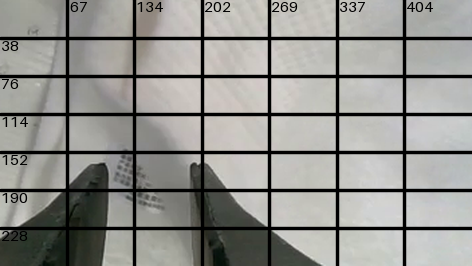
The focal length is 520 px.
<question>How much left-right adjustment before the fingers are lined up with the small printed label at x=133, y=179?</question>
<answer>Looks like 1.1 centimeters left.</answer>
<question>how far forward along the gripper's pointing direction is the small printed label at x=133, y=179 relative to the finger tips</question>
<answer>Roughly 3.9 centimeters.</answer>
